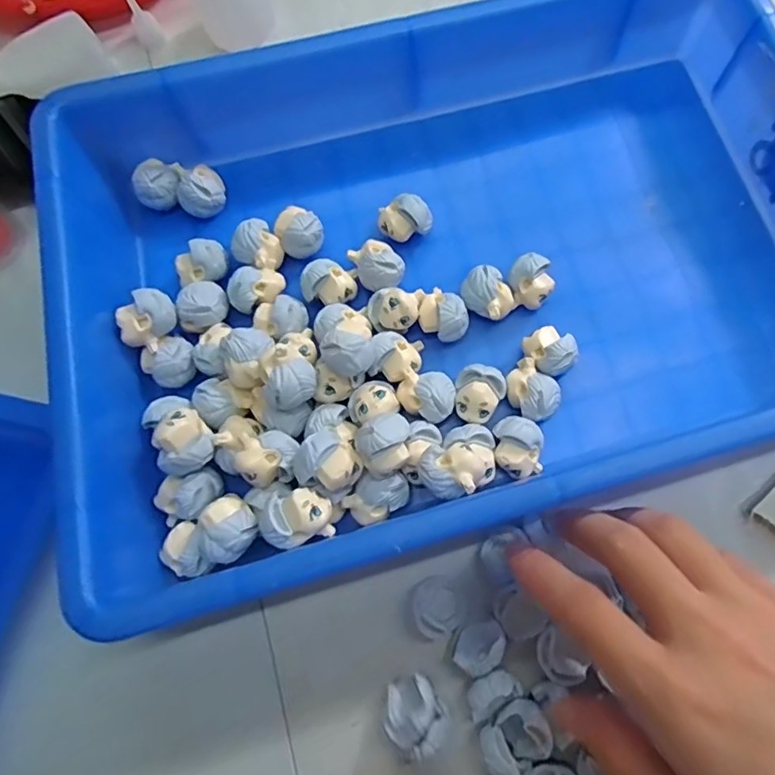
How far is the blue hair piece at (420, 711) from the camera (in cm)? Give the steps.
Edges: (416, 672), (416, 762)
Actual size ≈ 3.7 cm
Size in pixels = 762 - 672 = 90 px
Focal length ≈ 550 px
Distance = focal length · actual size / size in pixels = 550 · 3.7 / 90 = 22.6 cm
